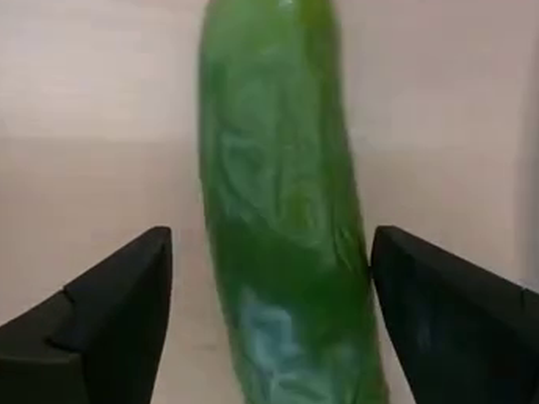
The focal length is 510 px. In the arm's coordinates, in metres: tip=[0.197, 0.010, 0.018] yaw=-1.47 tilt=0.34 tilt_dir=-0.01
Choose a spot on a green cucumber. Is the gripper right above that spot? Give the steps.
Green cucumber: pixel (281, 191)
Going straight down, the gripper lands at: (267, 252)
Gap right in the image ≈ 0.002 m
Gap up in the image ≈ 0.014 m
Image right, in the arm's axes = (cos(yaw), sin(yaw)) = (cos(-1.47), sin(-1.47)) = (0.101, -0.995)
Image up, in the arm's axes = (-sin(yaw), cos(yaw)) = (0.995, 0.101)
Move = gap right × image right + gap up × image up = 0.002 × (0.101, -0.995) + 0.014 × (0.995, 0.101) = (0.014, -0.001) m
New position = tip + move = (0.197, 0.010) + (0.014, -0.001) = (0.211, 0.009) m
Length of the move = √(0.014² + (-0.001)²) = 0.014 m
Lined up (within 0.02 m)? 0.014 < 0.02, so yes
